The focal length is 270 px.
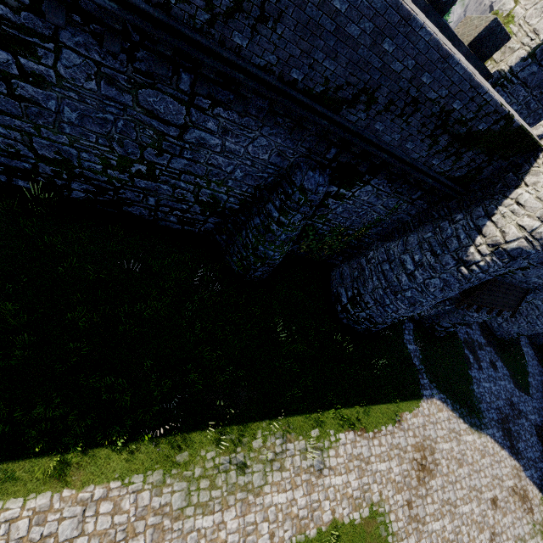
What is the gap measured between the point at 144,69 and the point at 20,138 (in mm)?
4539

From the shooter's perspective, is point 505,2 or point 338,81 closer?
point 338,81

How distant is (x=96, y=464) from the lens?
25.7 ft

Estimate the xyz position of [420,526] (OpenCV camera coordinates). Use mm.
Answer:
(6723, 11511, 12258)

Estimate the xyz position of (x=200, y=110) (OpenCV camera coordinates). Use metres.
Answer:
(-1.99, -4.52, 7.63)

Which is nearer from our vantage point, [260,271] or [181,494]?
[181,494]

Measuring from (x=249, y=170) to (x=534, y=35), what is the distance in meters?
11.9

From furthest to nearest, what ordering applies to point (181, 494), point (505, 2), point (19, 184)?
1. point (505, 2)
2. point (19, 184)
3. point (181, 494)

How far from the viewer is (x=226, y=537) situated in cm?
857

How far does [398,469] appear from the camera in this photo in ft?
42.4

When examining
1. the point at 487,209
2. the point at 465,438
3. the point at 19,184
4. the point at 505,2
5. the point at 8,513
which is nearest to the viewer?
the point at 8,513

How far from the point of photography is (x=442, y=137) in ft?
28.3

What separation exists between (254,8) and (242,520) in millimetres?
13912

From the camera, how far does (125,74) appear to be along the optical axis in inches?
262

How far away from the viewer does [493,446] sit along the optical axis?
17594mm

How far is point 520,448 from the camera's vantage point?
19.2 m

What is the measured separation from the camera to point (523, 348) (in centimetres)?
2747

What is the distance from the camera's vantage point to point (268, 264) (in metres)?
12.4

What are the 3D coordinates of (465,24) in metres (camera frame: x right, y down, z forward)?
(7.36, -9.39, 10.31)

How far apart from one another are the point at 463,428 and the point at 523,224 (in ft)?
46.3

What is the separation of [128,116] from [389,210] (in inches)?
428

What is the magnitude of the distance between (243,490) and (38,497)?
5846mm

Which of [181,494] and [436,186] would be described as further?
[436,186]
